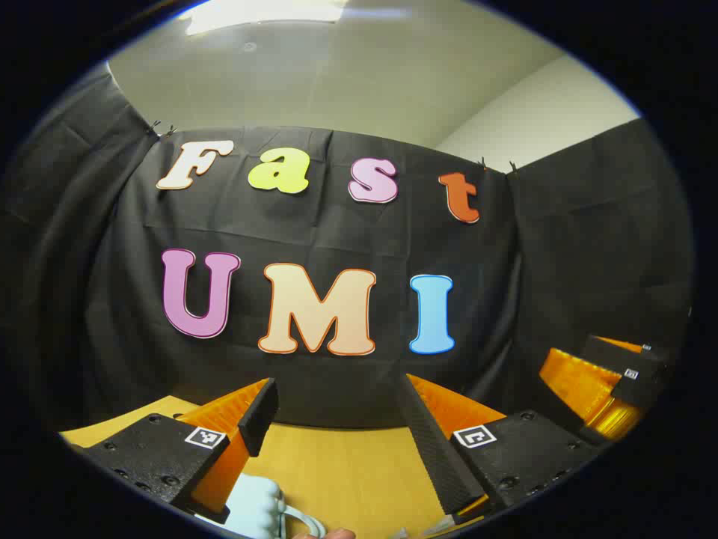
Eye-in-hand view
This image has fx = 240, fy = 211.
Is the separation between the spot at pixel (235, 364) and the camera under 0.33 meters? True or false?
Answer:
False
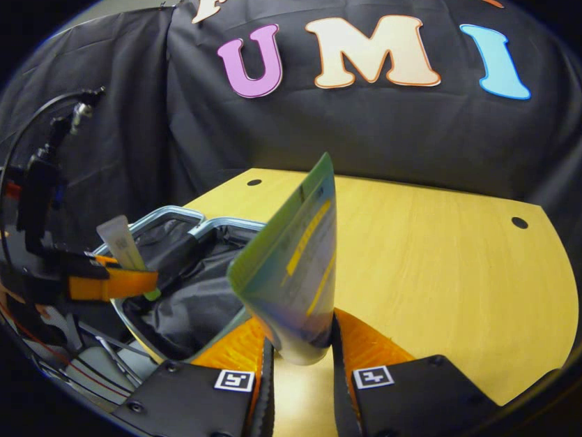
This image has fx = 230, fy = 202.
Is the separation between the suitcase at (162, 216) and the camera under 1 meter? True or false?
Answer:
True
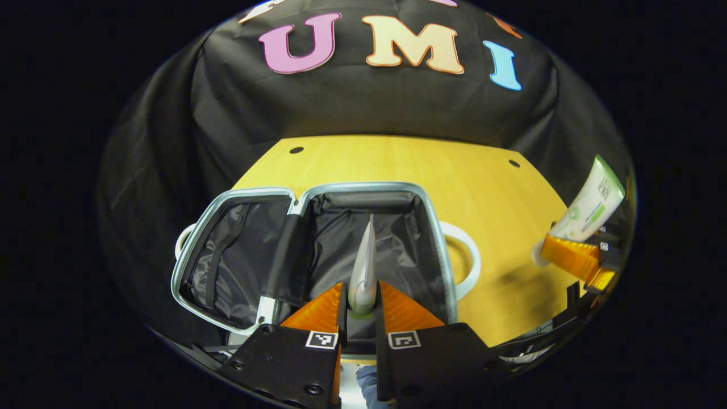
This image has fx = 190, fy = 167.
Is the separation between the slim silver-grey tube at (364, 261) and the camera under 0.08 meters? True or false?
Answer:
False
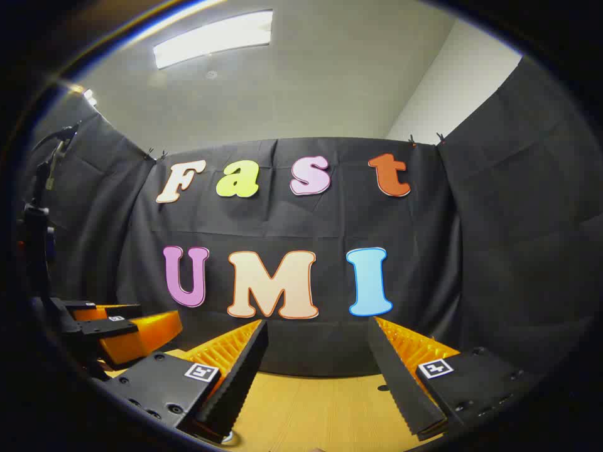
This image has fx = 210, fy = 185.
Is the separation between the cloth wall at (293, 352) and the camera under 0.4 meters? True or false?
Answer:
False
